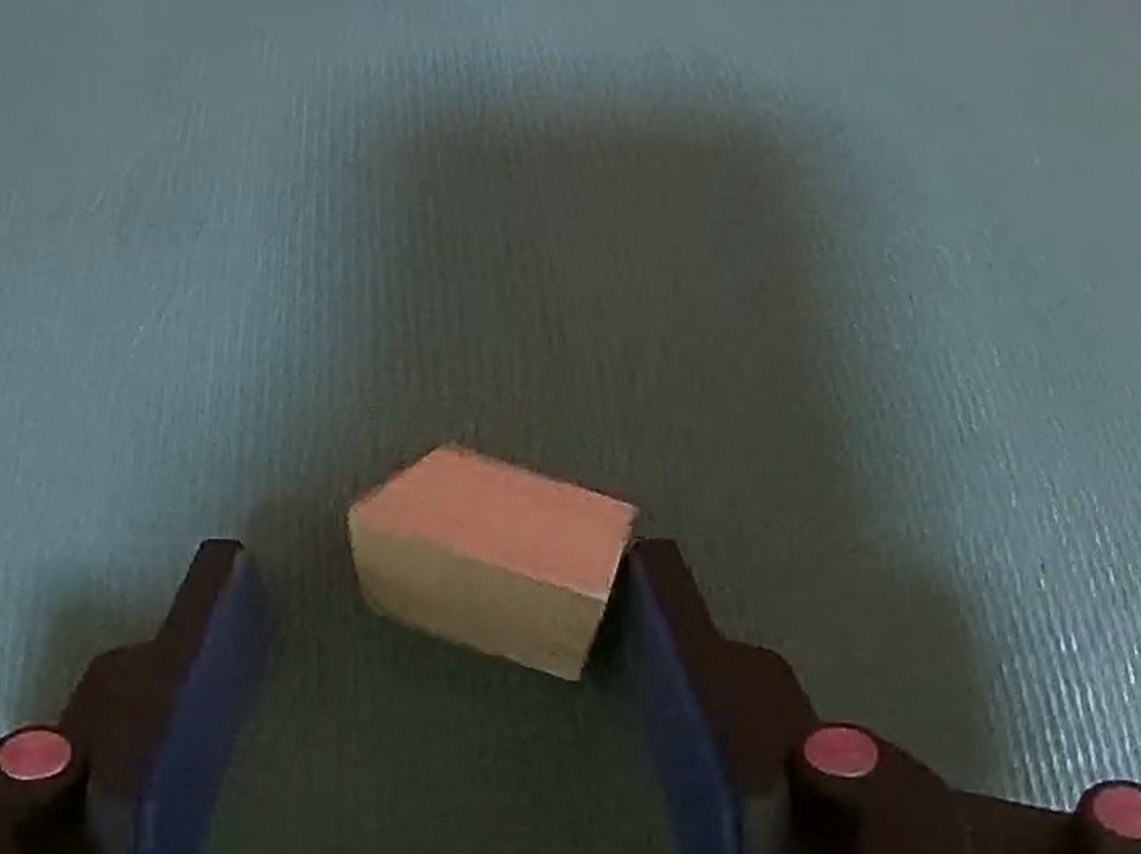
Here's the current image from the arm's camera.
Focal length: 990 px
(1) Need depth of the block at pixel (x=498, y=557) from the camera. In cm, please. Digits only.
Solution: 10.5
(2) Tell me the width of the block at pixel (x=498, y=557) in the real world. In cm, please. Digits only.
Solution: 3.0
